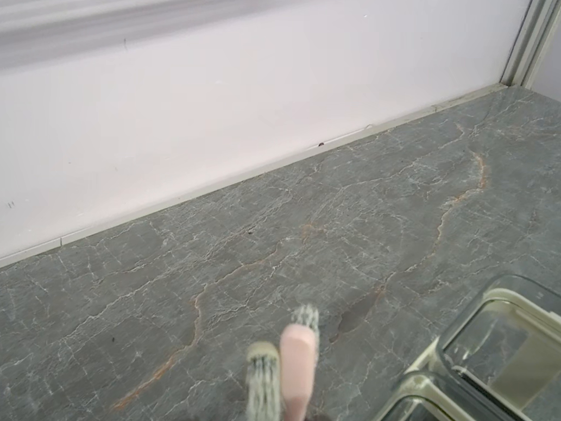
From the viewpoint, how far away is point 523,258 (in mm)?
369

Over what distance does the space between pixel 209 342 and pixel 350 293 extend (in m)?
0.131

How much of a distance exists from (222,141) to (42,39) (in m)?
0.209

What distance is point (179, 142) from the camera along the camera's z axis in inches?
16.79

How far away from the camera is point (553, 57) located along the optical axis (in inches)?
25.25

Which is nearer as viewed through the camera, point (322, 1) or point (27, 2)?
point (27, 2)

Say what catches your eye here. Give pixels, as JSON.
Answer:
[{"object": "pink toothbrush", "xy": [298, 378]}, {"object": "beige toothbrush", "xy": [263, 400]}]

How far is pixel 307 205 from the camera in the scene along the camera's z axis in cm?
42.1

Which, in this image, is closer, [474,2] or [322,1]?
[322,1]

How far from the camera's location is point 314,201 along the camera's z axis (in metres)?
0.428

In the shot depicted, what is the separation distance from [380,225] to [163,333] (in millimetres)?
242

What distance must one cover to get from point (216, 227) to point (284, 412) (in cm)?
30.7

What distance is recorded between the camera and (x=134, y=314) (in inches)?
12.21

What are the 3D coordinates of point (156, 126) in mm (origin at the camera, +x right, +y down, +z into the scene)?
(-140, -87, 402)

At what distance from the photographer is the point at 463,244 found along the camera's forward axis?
1.251 feet

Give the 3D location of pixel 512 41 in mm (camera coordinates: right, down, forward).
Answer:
(372, -256, 654)

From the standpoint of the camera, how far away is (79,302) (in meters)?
0.317

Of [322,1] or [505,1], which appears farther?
[505,1]
